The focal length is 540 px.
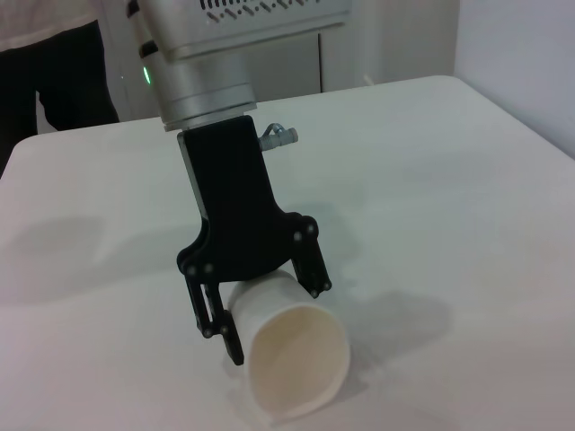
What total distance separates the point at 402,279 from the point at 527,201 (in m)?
0.18

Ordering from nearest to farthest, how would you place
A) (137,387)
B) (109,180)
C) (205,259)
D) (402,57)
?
(205,259), (137,387), (109,180), (402,57)

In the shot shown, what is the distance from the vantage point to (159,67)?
29.5 cm

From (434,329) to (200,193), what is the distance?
0.21 metres

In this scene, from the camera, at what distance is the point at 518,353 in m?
0.39

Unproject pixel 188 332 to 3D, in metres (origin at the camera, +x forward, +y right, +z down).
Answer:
(0.415, -0.080, 0.088)

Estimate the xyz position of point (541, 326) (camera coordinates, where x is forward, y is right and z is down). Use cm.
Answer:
(40.7, 18.4, 8.1)

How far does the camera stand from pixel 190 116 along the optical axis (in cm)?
30.2

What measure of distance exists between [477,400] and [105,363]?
10.12 inches

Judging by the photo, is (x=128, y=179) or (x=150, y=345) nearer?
(x=150, y=345)

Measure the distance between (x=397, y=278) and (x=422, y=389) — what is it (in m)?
0.11

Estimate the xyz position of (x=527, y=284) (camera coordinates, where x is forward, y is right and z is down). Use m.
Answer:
(0.445, 0.190, 0.055)

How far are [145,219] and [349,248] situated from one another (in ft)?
0.68

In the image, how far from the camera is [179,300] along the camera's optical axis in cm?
44.5

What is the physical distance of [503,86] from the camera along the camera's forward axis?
0.72 metres

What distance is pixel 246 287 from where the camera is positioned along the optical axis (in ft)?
1.12

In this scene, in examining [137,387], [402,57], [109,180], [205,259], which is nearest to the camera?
[205,259]

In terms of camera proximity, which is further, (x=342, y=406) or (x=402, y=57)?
(x=402, y=57)

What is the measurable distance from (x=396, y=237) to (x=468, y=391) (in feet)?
0.56

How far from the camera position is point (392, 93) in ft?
2.58

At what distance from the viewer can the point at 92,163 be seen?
646 millimetres

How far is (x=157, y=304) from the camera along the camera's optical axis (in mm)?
442

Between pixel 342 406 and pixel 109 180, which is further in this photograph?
pixel 109 180
